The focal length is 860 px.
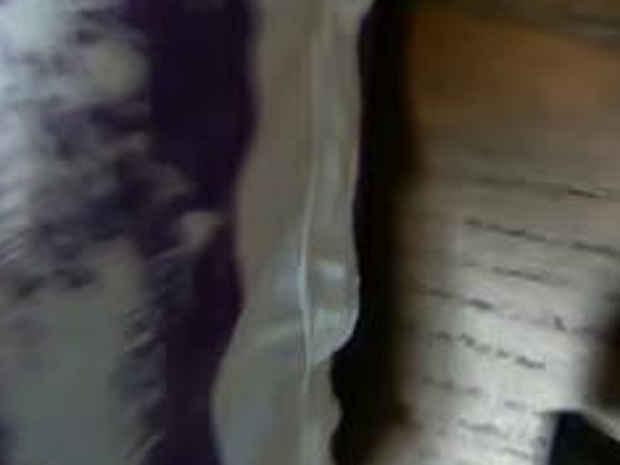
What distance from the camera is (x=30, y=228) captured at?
61mm

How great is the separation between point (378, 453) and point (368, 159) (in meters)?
0.043

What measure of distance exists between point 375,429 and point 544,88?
0.053m

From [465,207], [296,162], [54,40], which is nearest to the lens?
[54,40]

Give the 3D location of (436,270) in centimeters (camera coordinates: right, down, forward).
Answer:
(1.5, 0.5, 10.9)

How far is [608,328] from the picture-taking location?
10.1 cm

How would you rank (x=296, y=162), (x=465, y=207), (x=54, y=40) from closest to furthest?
1. (x=54, y=40)
2. (x=296, y=162)
3. (x=465, y=207)

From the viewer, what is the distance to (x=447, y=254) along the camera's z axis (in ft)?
0.351

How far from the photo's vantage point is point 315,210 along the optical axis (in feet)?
0.277

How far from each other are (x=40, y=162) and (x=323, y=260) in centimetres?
3.7

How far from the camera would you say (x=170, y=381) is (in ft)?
0.238

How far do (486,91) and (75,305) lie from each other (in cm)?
5.4

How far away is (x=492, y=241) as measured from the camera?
4.08 inches

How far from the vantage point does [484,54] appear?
9.6 centimetres

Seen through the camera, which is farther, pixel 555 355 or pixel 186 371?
pixel 555 355

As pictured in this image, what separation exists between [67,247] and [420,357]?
0.206 ft

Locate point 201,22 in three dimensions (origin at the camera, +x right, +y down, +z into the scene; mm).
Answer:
(-8, -15, 60)

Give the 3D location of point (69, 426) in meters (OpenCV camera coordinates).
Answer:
(-0.020, 0.016, 0.069)

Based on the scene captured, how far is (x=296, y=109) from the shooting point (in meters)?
0.075

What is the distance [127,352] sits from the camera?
0.068 m

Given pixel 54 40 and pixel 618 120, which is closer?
pixel 54 40

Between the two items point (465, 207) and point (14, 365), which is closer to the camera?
point (14, 365)
